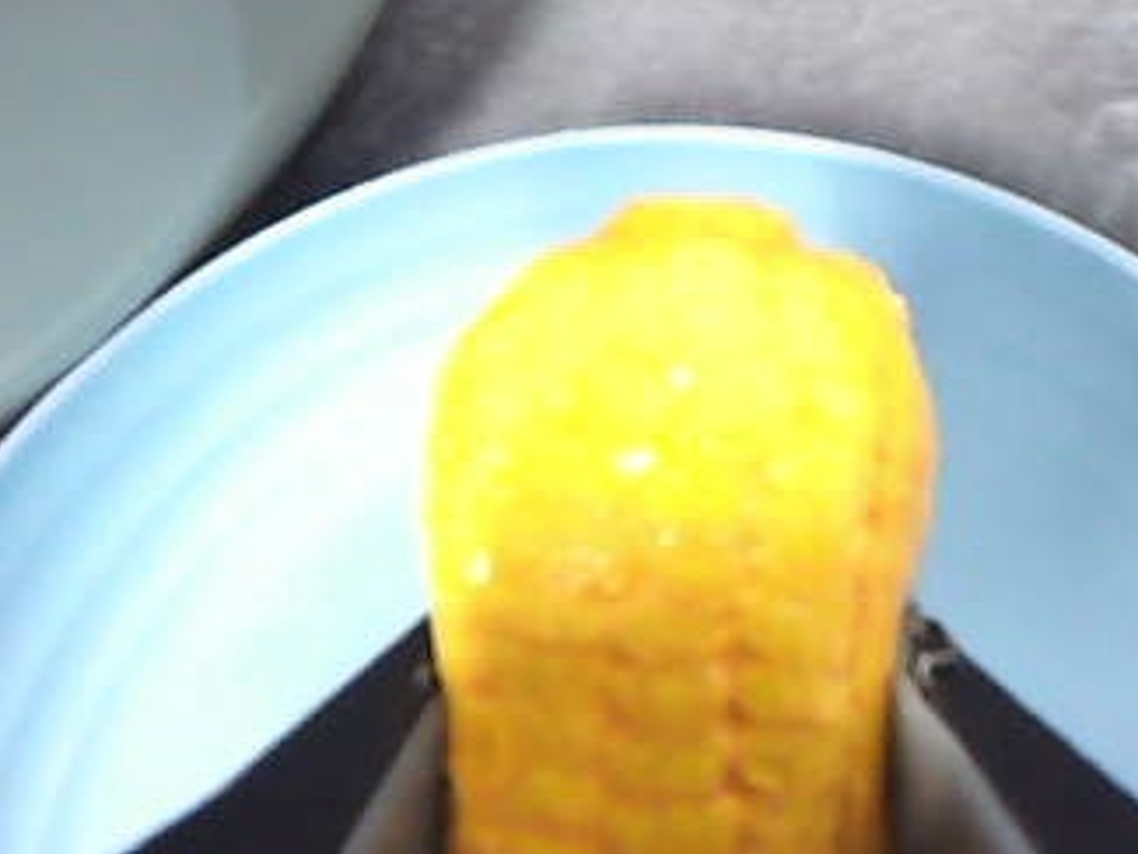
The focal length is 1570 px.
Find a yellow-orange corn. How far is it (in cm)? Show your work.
Pixel: (681, 456)
Edges: (446, 694), (887, 694)
Apparent size = 887 - 446 = 441 px
Real size: about 3.1 cm
Distance = focal length * real size / apparent size = 1570 * 3.1 / 441 = 11.0 cm
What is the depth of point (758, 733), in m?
0.104
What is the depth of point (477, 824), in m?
0.108
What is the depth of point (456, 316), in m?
0.201
